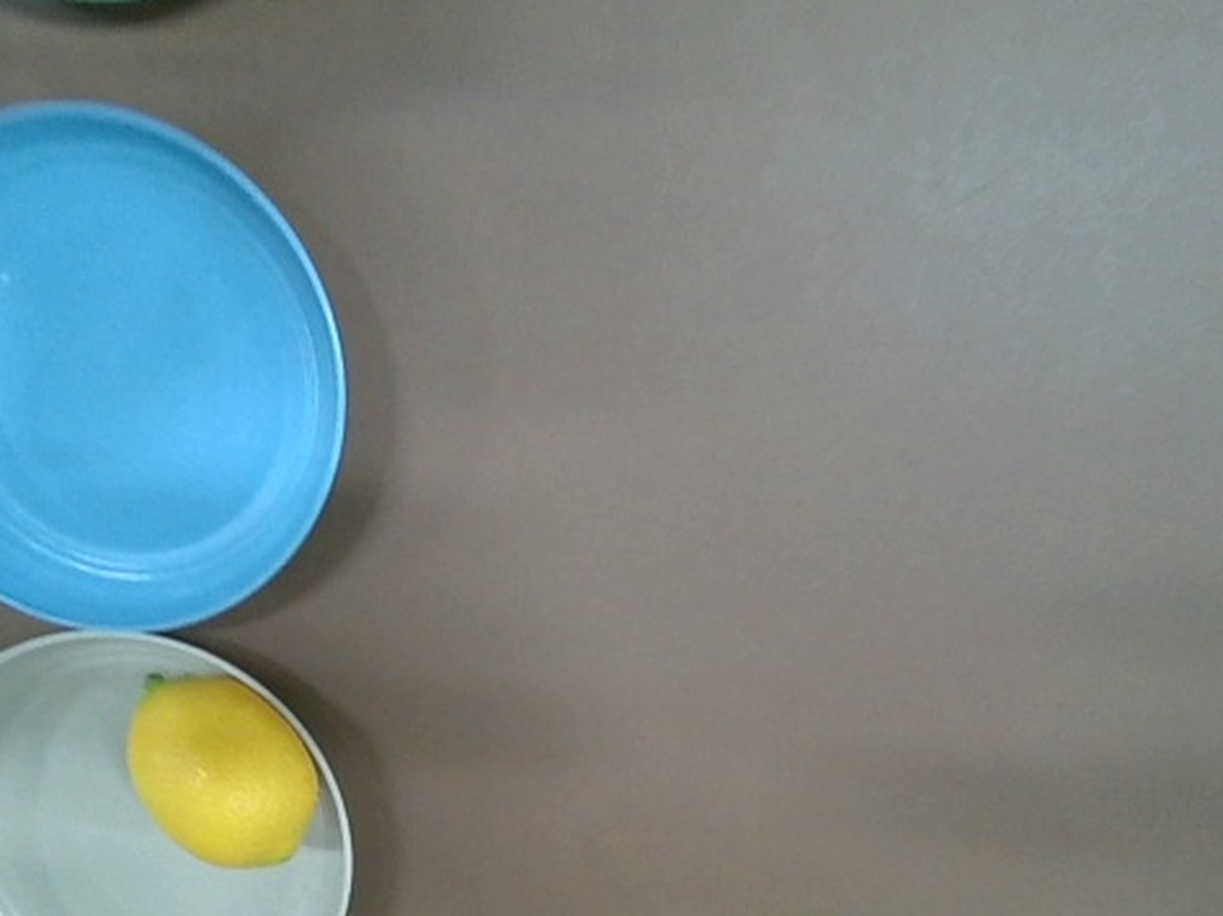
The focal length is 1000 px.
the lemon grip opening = 8.5 centimetres.
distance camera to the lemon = 37.7 centimetres.
